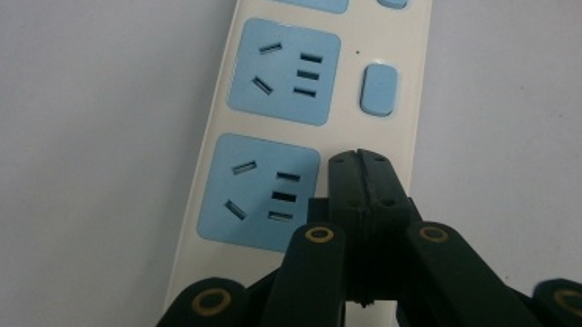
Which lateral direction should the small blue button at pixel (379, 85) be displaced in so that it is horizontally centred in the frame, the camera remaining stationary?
left
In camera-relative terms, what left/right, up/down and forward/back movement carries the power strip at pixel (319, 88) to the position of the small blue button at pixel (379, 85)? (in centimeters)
right by 2.1 / up by 0.1 / forward by 0.1
